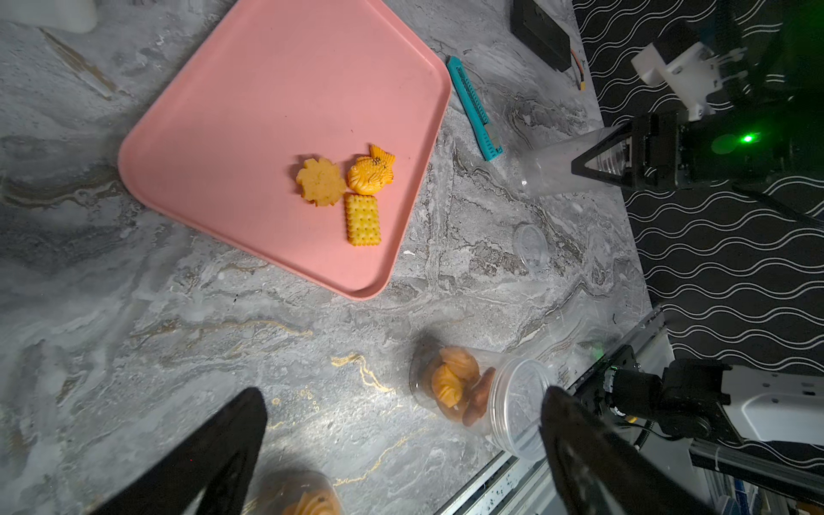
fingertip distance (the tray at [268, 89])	27 centimetres.
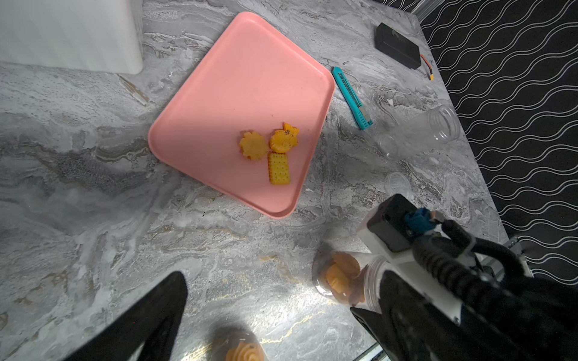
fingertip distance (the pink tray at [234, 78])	32 centimetres.
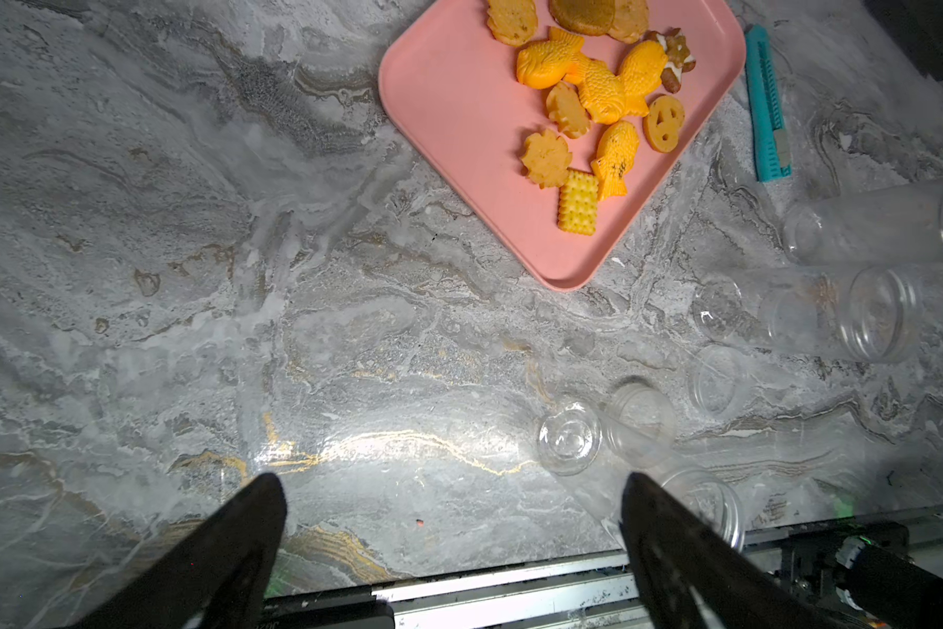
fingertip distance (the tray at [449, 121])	24 centimetres.
